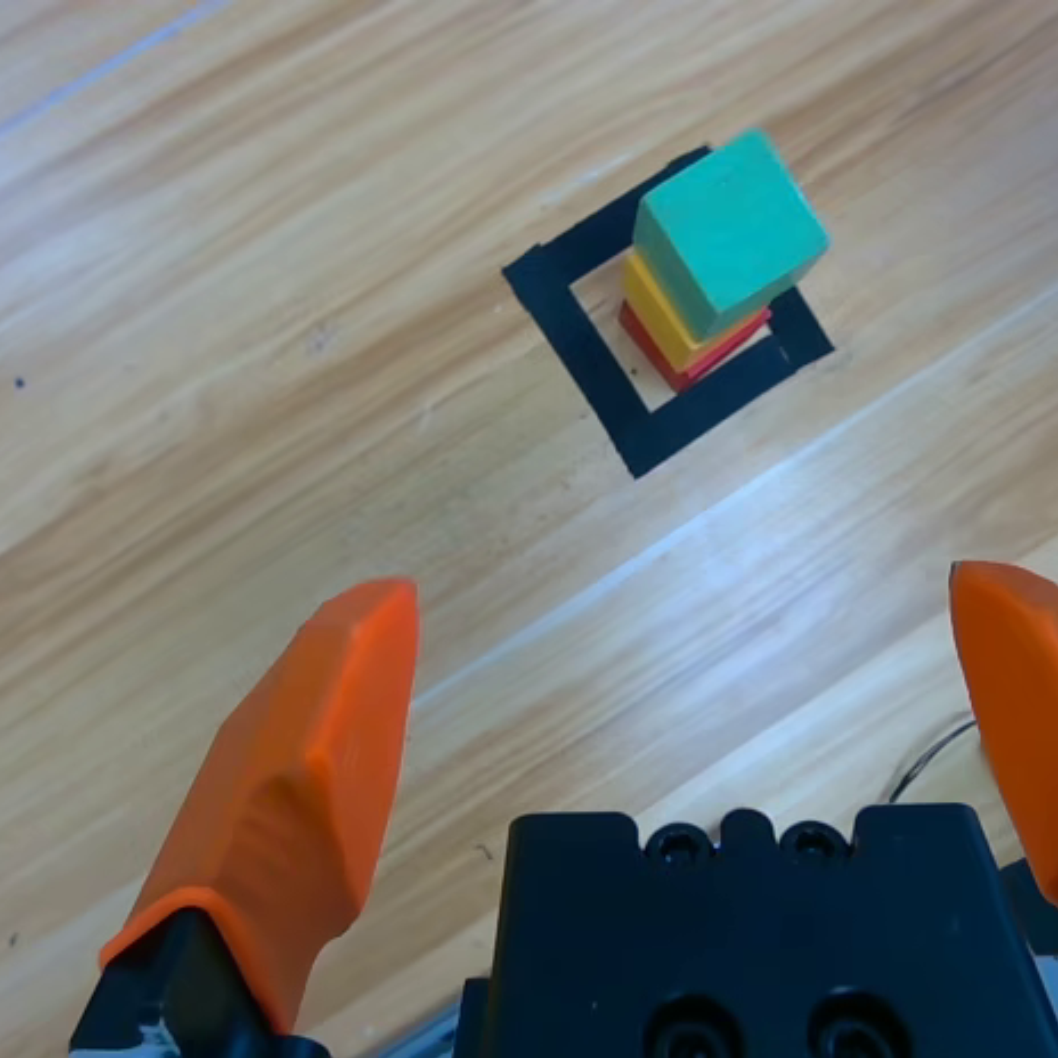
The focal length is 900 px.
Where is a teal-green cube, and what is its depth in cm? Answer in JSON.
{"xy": [728, 233], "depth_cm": 25.7}
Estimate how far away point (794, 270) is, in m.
0.263
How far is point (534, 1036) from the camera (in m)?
0.063
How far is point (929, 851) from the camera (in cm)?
7.7
